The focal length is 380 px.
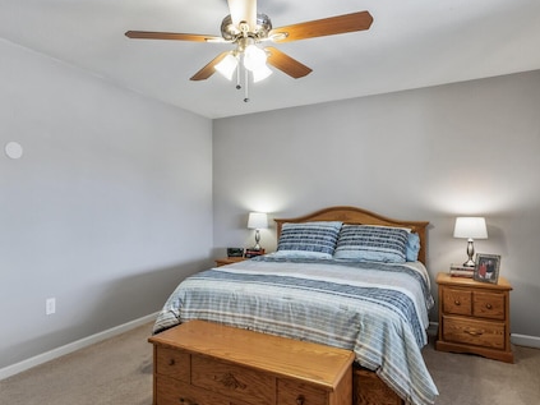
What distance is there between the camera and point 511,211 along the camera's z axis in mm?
3731

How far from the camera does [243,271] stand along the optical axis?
9.76 feet

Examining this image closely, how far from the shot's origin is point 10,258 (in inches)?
102

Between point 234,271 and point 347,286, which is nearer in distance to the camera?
point 347,286

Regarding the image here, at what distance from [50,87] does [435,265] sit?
3.81 metres

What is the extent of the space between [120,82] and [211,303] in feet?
7.47

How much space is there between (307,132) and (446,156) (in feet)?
4.73

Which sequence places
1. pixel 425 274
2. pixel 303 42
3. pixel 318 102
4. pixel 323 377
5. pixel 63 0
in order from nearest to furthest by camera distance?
pixel 323 377 → pixel 63 0 → pixel 303 42 → pixel 425 274 → pixel 318 102

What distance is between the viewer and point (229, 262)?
4.23 metres

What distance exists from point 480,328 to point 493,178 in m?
1.38

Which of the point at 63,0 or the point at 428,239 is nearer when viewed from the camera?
the point at 63,0

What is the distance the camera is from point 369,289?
2476 millimetres

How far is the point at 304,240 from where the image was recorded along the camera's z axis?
394 cm

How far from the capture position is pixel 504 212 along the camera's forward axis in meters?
3.75

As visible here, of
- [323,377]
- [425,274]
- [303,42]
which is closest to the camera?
[323,377]

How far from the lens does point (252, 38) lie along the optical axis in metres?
2.04

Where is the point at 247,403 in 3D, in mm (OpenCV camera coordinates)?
(-120, 988, 1878)

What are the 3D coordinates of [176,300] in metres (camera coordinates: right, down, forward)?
(-0.66, 0.69, 2.61)

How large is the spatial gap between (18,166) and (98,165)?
750 mm

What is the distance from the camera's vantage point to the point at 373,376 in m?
2.06

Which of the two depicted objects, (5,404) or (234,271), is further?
(234,271)

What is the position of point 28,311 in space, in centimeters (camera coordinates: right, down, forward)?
(-183, 82, 271)

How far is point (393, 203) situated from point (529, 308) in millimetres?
1442
